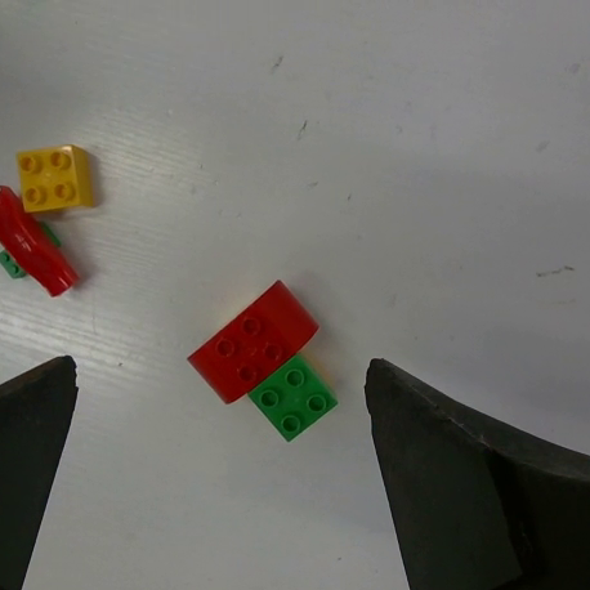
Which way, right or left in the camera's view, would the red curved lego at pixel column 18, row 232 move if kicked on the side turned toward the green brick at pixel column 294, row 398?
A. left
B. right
A. left

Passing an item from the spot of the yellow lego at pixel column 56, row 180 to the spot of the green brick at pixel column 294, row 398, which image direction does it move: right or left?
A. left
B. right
B. right

